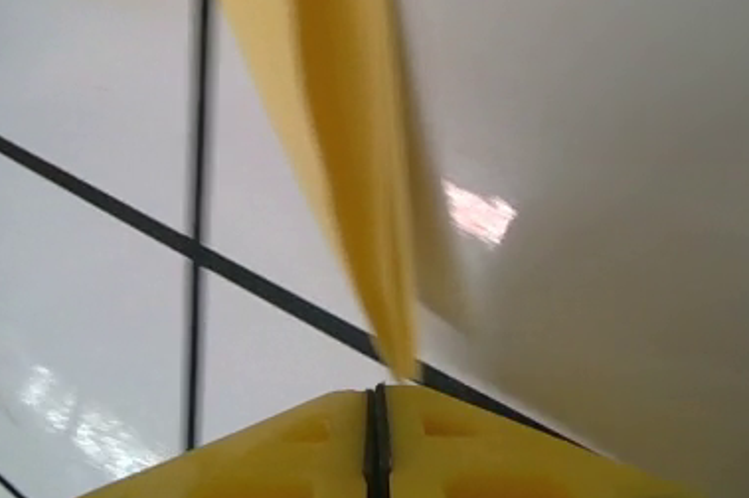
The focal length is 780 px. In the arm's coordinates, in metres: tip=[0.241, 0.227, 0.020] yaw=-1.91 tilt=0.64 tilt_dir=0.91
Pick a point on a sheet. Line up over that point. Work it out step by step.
Sheet: at (332, 54)
Where the gripper would land: (443, 369)
Offset right in the picture ≈ -0.014 m
Offset up in the picture ≈ 0.043 m
Picture right, in the arm's axes = (cos(yaw), sin(yaw)) = (cos(-1.91), sin(-1.91)) = (-0.333, -0.943)
Picture up, in the arm's axes = (-sin(yaw), cos(yaw)) = (0.943, -0.333)
Move = offset right × picture right + offset up × picture up = -0.014 × (-0.333, -0.943) + 0.043 × (0.943, -0.333) = (0.045, -0.001) m
Target = tip + move = (0.241, 0.227) + (0.045, -0.001) = (0.286, 0.226) m
Distance to move = √(0.045² + (-0.001)²) = 0.045 m
Already lined up (within 0.02 m)? 0.045 ≥ 0.02, so no
